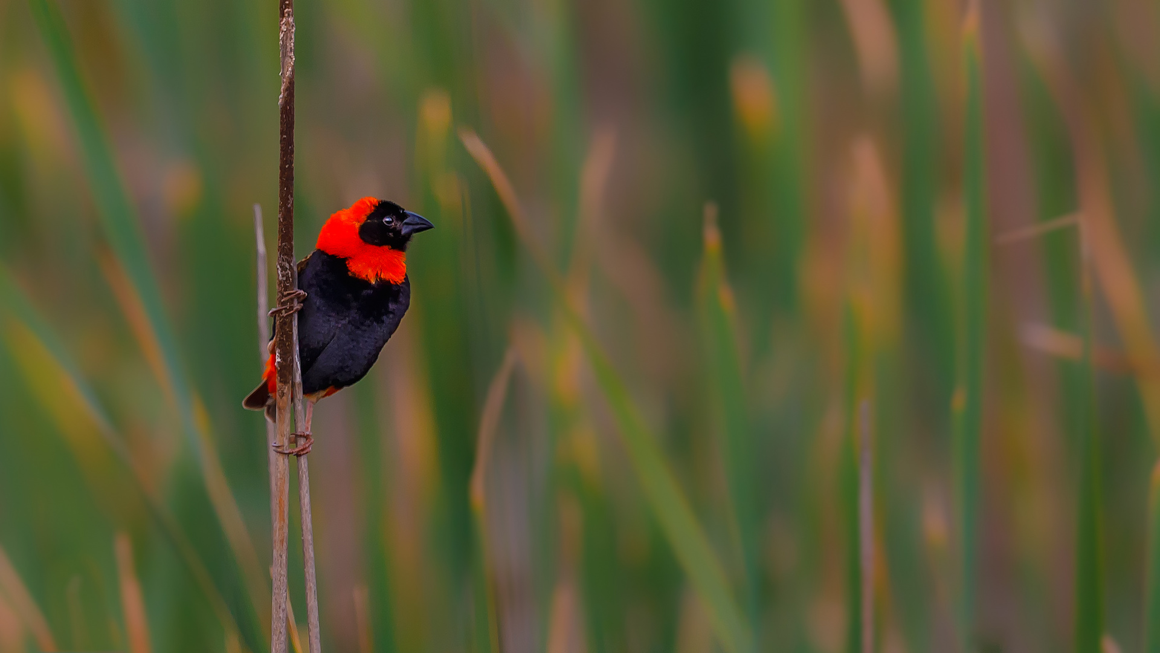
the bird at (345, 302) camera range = 56.6 centimeters.
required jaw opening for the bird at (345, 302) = 4.4 centimeters.
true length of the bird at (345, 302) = 11.0 centimeters.
